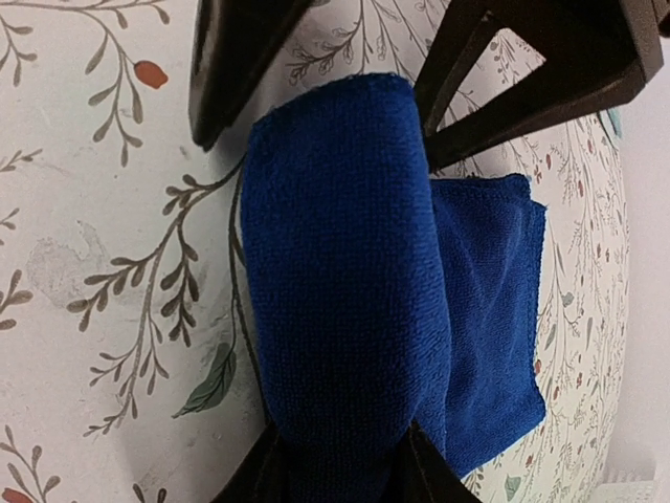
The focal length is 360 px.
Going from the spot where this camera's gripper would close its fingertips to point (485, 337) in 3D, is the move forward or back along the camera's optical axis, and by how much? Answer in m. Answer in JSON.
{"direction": "forward", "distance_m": 0.052}

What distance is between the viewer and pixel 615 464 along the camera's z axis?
1.235ft

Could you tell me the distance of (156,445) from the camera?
8.3 centimetres

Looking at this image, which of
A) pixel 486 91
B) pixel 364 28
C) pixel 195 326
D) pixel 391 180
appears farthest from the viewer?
pixel 486 91

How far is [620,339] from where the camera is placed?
355mm

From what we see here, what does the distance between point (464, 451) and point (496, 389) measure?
3.5 centimetres

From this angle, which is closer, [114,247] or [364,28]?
[114,247]

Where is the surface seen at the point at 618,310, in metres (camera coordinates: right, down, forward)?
(0.346, 0.076, 0.340)

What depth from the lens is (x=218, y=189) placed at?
0.321ft

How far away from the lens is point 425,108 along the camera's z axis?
0.11 metres

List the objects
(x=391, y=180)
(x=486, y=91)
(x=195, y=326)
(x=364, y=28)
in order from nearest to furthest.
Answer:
(x=391, y=180) → (x=195, y=326) → (x=364, y=28) → (x=486, y=91)

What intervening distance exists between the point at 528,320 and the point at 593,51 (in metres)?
0.14

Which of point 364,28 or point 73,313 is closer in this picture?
point 73,313

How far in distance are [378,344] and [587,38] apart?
0.304ft

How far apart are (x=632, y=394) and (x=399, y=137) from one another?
58.6cm

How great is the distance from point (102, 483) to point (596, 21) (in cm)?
18.5

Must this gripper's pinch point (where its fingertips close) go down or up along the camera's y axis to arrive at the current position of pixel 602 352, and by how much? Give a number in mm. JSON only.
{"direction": "down", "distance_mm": 59}

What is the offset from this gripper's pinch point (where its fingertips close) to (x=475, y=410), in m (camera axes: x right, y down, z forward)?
(0.062, 0.021, 0.049)

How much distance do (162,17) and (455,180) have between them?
0.418 feet

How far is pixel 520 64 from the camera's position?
0.21 meters

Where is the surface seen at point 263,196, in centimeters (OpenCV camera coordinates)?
(-1.7, -1.2, 8.0)

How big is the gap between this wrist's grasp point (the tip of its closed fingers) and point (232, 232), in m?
0.07

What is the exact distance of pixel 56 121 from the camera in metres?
0.07

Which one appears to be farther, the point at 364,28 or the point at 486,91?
the point at 486,91

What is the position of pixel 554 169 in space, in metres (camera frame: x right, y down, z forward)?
(0.161, -0.059, 0.226)

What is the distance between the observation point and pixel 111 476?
7.4 centimetres

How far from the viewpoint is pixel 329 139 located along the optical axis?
2.78 inches
